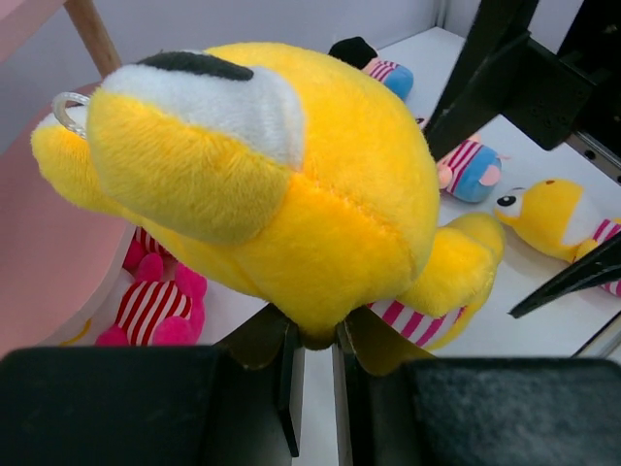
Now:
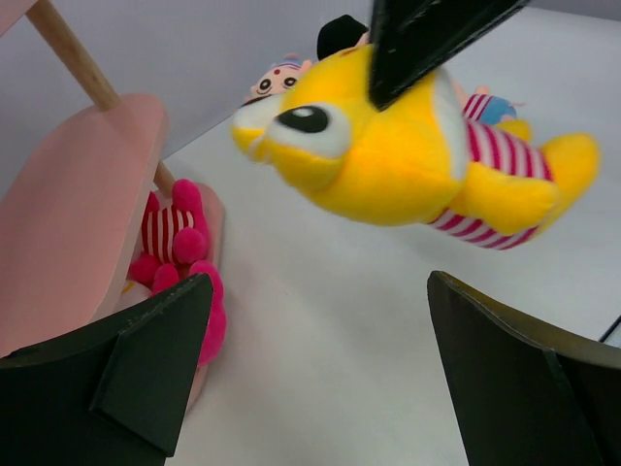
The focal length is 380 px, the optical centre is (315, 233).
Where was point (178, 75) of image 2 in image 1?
hidden
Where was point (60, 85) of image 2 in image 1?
[65, 52]
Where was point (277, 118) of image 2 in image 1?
moved
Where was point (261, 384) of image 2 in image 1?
hidden
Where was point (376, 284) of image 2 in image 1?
hidden
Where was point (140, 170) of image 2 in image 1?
hidden
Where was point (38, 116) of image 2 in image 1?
[36, 78]
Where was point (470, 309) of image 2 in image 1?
on the gripper
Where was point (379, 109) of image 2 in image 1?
moved
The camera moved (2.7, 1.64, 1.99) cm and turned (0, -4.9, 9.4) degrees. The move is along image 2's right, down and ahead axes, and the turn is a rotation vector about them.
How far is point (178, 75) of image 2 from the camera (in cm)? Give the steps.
Same point in image 1: hidden, so can't triangulate
Estimated depth ≈ 69.3 cm
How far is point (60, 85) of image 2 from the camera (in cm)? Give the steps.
Same point in image 1: (65, 52)
Lens distortion: small
Without the rotation = (65, 52) rotated by (0, 4.9, -9.4) degrees = (85, 100)
Parallax in x = 85 − 60 = 25 px
Pixels from centre = 85 − 315 = -230 px
Depth = (focal length × move right − pixels from centre × move ahead) ÷ parallax = (380 × 2.7 − (-230) × 1.99) ÷ 25 = (1026 − (-457.7)) ÷ 25 = 1483.7 ÷ 25 = 59.3 cm
